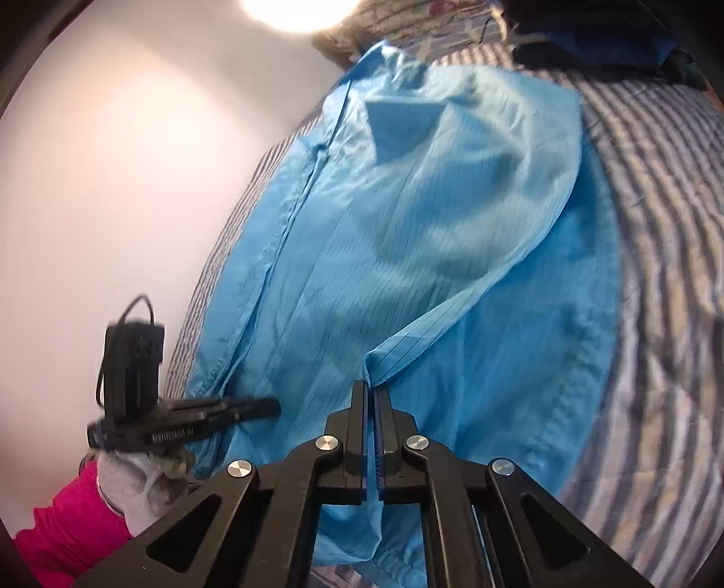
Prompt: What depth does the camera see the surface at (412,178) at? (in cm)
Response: Close to 21.3 centimeters.

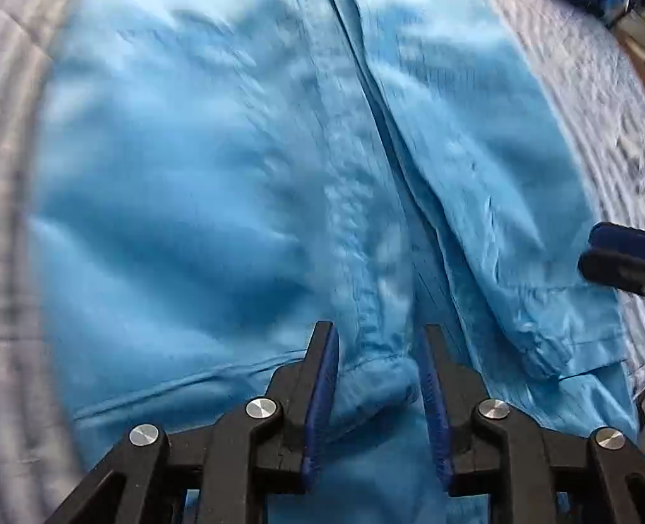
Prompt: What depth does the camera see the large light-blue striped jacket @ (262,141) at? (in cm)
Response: Close to 16.3 centimeters.

